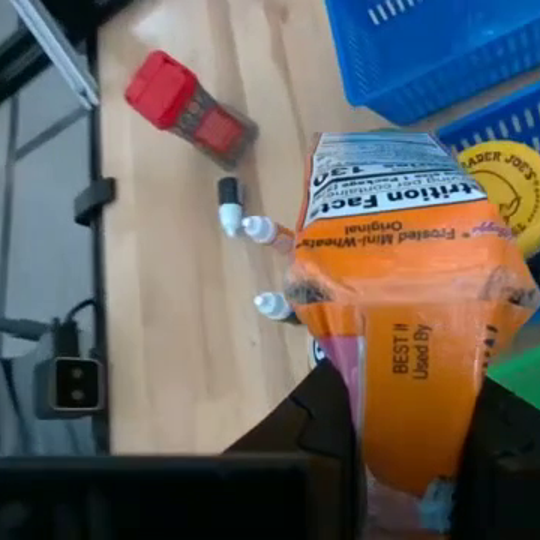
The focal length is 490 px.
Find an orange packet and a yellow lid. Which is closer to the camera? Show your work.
Orange packet: at (413, 293), depth ≈ 6.4 cm
Yellow lid: at (513, 171), depth ≈ 18.3 cm
Compare the depths: 6.4 < 18.3
Closer: orange packet
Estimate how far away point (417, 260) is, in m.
0.067
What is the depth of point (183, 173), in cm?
43.8
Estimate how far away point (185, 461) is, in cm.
3.6
